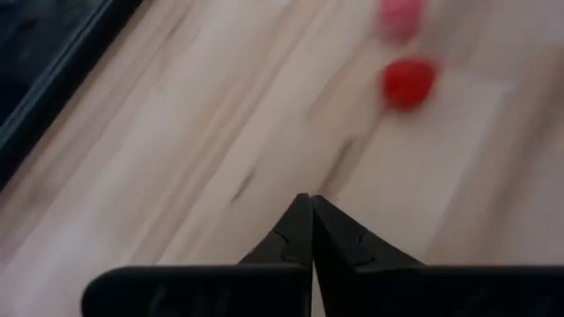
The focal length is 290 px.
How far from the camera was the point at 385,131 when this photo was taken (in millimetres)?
143

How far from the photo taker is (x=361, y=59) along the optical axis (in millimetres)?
163

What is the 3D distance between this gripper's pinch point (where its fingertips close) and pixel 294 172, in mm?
45

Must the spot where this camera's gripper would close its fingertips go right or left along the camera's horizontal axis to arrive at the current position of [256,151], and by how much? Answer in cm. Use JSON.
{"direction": "left", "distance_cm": 2.6}

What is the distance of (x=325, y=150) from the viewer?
0.15m

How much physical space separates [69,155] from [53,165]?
0.64 inches

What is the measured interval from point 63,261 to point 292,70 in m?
0.19

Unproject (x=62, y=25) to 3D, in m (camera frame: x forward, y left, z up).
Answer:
(0.253, 0.199, 0.122)

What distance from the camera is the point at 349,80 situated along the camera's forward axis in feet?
0.53

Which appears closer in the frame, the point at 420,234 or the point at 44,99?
the point at 420,234

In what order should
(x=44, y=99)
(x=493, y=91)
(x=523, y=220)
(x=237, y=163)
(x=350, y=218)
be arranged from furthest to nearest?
(x=44, y=99)
(x=237, y=163)
(x=493, y=91)
(x=523, y=220)
(x=350, y=218)

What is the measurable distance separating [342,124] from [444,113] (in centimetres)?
4.9

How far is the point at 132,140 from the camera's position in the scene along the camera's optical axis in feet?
0.67

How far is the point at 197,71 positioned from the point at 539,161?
0.20 m

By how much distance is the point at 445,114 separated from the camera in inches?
5.33

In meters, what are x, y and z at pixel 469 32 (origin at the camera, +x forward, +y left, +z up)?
(0.146, -0.096, 0.067)

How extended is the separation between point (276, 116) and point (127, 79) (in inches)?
5.76

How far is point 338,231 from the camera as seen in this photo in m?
0.07

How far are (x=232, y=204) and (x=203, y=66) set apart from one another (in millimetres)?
110

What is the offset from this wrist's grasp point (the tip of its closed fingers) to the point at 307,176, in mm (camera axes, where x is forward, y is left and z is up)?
(39, -2, 11)

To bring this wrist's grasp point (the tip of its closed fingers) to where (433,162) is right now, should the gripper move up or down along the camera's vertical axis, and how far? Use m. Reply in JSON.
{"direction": "up", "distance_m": 0.019}

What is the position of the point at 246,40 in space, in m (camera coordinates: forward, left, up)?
(0.202, 0.027, 0.086)

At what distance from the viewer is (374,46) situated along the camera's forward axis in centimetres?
16.3

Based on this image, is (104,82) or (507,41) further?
(104,82)

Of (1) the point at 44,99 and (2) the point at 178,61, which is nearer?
(2) the point at 178,61

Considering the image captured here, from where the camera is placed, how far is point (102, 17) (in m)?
0.25

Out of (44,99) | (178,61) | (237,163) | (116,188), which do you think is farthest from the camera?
(44,99)
